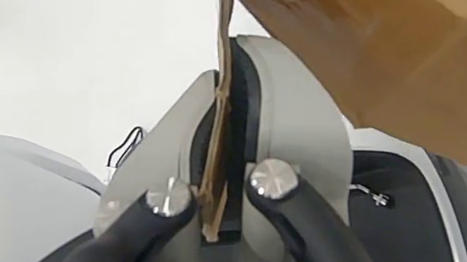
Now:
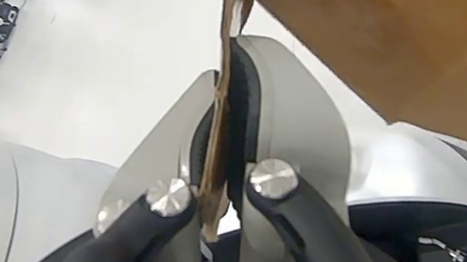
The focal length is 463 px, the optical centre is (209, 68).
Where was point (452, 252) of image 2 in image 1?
[375, 197]
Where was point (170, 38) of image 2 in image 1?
out of view
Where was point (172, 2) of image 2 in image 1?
out of view
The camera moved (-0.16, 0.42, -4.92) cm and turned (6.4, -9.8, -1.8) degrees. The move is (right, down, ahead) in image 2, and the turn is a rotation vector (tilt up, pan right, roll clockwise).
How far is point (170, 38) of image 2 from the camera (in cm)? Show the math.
Same point in image 1: out of view, so can't triangulate
Estimated depth ≈ 250.9 cm
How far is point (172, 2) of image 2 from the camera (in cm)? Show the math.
Same point in image 1: out of view, so can't triangulate
Estimated depth ≈ 266.6 cm
